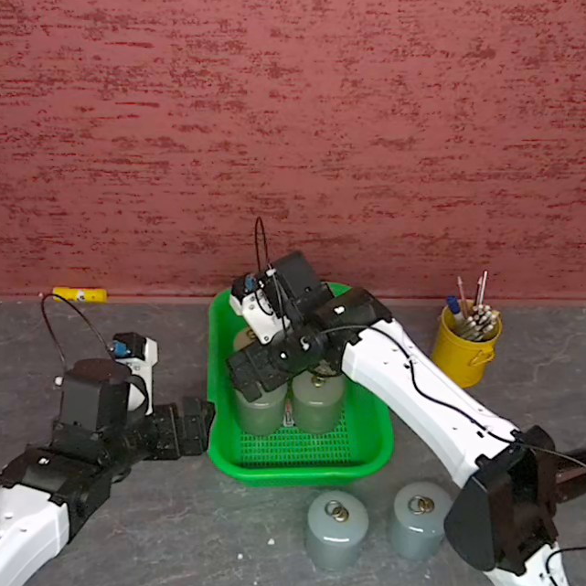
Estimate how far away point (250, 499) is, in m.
0.98
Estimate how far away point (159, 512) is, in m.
0.96
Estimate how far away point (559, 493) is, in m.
0.97
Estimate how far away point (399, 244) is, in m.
1.17
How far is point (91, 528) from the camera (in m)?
0.95
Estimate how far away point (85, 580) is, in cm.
90.3
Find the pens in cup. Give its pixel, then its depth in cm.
(476, 321), 97.7 cm
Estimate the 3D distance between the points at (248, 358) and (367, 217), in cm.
42.1
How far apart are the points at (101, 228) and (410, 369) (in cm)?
69.9
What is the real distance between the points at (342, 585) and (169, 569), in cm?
23.7
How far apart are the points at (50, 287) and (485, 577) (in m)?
0.93
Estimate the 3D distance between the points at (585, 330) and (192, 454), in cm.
82.1
